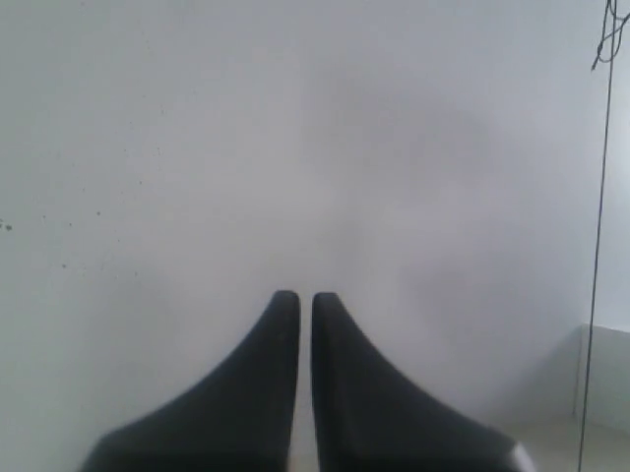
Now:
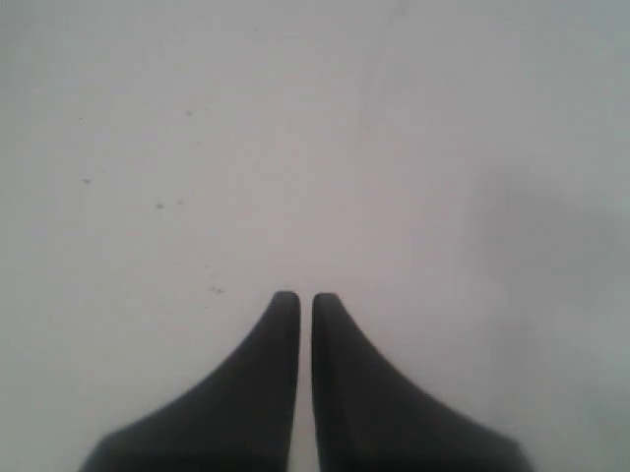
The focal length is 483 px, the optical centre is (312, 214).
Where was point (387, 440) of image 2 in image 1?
on the gripper
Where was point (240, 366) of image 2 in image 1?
on the gripper
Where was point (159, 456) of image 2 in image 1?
on the gripper
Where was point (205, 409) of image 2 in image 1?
on the gripper
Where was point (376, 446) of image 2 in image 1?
on the gripper
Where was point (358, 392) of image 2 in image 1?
on the gripper
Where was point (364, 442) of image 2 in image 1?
on the gripper
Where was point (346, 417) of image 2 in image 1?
on the gripper
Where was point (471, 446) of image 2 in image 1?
on the gripper
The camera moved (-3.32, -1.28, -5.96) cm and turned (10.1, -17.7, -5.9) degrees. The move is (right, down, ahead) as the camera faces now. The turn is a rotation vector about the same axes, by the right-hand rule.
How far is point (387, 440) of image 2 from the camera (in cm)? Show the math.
Same point in image 1: it moves with the camera, so can't triangulate
Estimated depth ≈ 5.7 cm
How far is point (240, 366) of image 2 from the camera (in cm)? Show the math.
Same point in image 1: it moves with the camera, so can't triangulate
Estimated depth ≈ 8.0 cm
